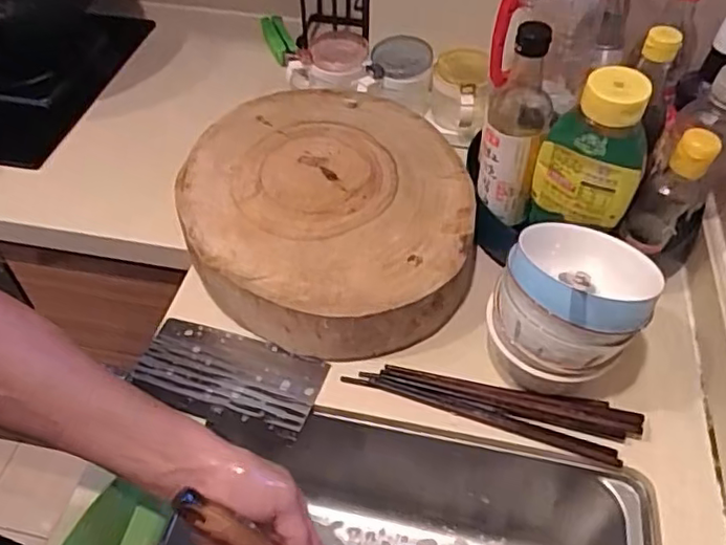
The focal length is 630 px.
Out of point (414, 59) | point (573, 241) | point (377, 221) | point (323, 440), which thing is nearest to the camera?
point (573, 241)

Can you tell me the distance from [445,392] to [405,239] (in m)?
0.160

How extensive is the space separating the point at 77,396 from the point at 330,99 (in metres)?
0.496

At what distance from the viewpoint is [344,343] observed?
2.057 ft

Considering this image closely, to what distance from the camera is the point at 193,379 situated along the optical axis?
0.643 m

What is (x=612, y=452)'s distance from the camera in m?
0.591

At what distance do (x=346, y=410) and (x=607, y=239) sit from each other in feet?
0.978

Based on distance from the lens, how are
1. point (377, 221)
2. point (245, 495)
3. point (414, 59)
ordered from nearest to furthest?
point (245, 495)
point (377, 221)
point (414, 59)

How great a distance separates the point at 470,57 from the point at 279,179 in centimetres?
34.0

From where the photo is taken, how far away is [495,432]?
0.611 m

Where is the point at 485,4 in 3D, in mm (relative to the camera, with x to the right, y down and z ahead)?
(227, -495, 1170)

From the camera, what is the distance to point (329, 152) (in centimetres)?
74.3

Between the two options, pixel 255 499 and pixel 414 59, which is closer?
pixel 255 499

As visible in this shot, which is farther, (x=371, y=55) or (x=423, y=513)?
(x=371, y=55)

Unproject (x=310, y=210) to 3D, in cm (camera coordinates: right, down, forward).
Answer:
(-5.6, -6.7, 68.1)

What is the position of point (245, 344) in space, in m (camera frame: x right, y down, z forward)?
(-0.124, 0.076, 0.672)

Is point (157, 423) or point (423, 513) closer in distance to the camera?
point (157, 423)

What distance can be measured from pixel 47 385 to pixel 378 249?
0.326 m

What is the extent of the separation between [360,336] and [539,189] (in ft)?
0.772

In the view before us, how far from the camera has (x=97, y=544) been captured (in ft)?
1.667

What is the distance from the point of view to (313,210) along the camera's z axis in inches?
26.85

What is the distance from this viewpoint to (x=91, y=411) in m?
0.465

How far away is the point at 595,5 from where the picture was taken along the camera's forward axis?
25.29 inches
